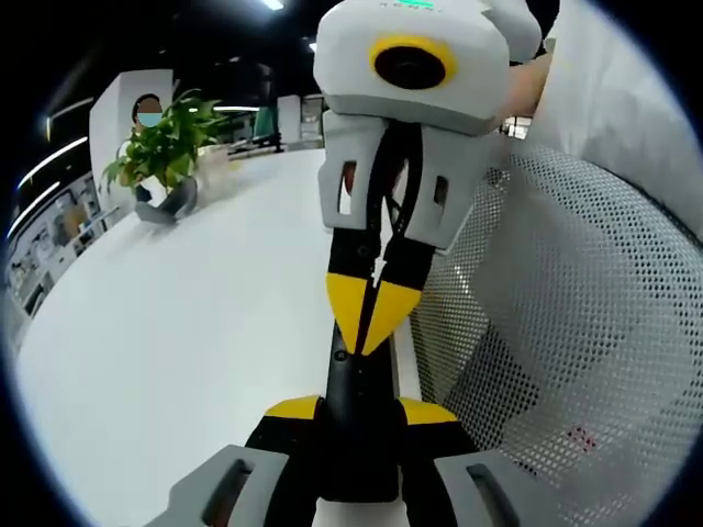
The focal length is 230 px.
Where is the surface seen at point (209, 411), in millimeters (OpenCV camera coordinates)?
(-102, 84, 110)

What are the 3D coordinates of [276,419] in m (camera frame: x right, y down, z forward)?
(-0.036, 0.056, 0.079)

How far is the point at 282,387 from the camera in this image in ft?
0.434

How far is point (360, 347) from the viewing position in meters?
0.129

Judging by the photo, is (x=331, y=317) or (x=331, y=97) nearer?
(x=331, y=97)

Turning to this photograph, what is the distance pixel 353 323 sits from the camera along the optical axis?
12.4 centimetres

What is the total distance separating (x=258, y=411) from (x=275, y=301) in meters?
0.101

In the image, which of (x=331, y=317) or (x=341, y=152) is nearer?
(x=341, y=152)

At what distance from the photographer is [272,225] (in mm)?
321

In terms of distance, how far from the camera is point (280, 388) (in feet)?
0.431

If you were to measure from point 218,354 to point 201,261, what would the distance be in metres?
0.163

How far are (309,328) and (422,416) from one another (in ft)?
0.370

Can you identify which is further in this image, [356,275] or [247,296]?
[247,296]

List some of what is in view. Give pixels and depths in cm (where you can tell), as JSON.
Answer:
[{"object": "potted plant", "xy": [164, 148]}, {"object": "black remote control", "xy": [360, 439], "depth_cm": 8.7}, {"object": "white table", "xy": [164, 329]}]

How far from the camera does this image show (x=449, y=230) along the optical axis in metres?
0.104

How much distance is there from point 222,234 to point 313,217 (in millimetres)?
149

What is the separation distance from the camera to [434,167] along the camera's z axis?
94 millimetres

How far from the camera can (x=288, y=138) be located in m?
4.925
